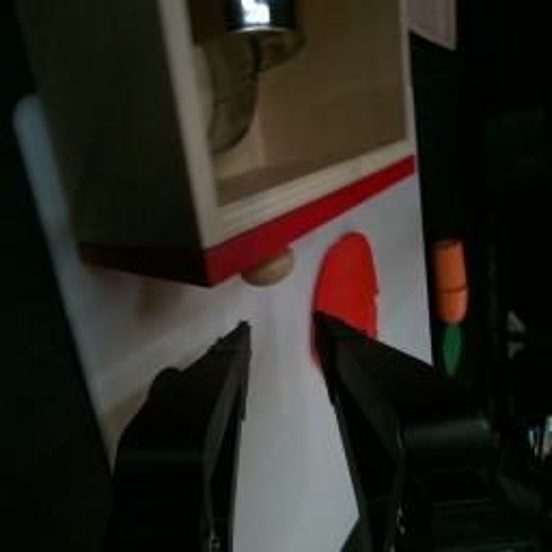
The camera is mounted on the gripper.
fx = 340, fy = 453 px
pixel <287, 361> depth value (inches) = 8.4
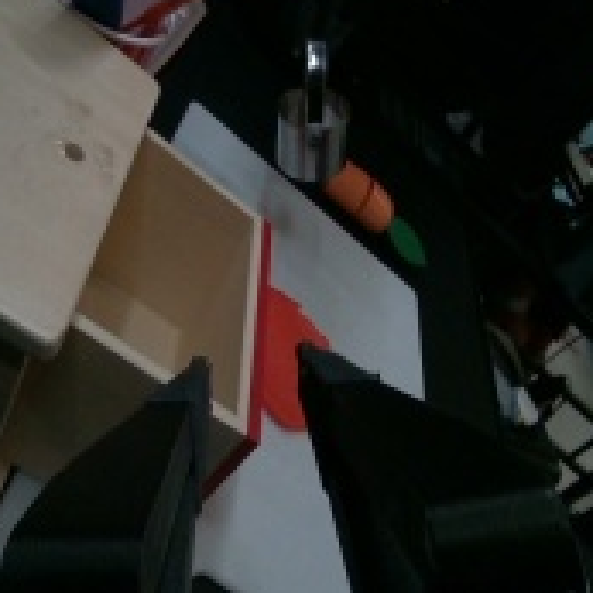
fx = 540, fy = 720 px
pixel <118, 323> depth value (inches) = 11.3
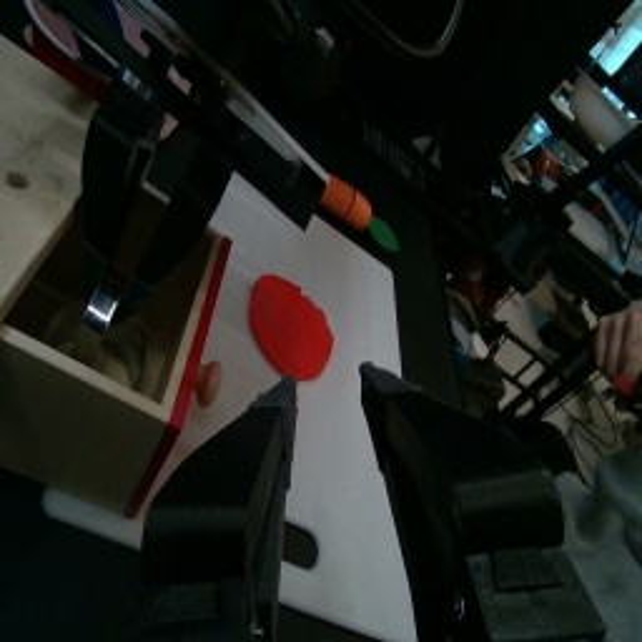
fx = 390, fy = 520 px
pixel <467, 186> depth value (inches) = 35.8
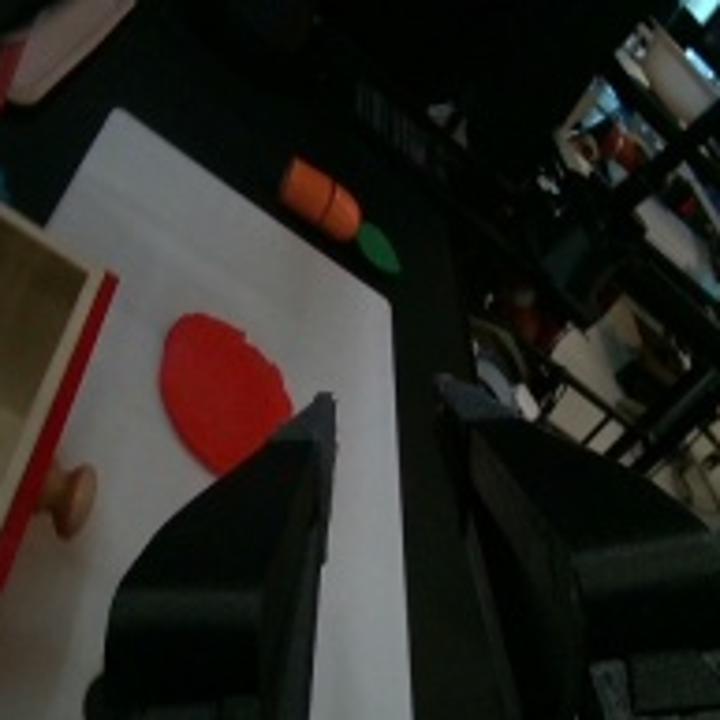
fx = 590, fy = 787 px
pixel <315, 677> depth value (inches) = 12.1
